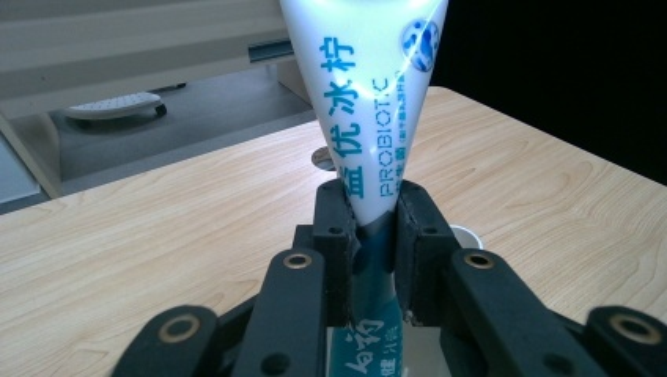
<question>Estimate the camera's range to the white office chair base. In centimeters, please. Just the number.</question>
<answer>154.1</answer>
